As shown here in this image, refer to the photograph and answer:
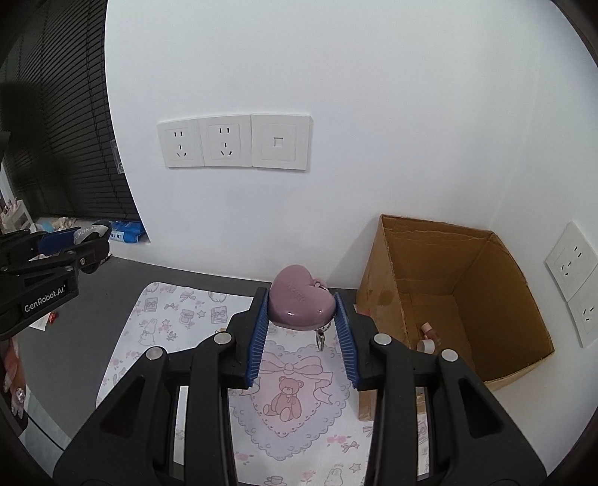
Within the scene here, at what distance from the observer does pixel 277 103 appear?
0.28 meters

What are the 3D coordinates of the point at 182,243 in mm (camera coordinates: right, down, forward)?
(-268, 15, 485)

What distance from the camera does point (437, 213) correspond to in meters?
0.37

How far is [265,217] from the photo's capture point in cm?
41.6

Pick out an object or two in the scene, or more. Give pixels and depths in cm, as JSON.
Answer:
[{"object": "heart-shaped case", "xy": [301, 303], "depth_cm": 11.4}]

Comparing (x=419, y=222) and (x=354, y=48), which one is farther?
(x=419, y=222)

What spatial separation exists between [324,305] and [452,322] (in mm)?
488

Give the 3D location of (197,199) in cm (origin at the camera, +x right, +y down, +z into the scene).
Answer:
(-19.2, -7.0, 40.1)

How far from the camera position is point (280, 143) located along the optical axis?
0.32m

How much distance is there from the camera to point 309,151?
32.7 cm

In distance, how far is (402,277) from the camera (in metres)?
0.46

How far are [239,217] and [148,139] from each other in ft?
0.77

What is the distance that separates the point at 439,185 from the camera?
0.33m

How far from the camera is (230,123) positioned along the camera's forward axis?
0.30m

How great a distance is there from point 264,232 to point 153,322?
1.094 ft

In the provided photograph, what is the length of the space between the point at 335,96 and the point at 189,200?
0.32 m

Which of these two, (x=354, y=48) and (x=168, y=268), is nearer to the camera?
(x=354, y=48)

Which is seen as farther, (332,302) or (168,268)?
(168,268)
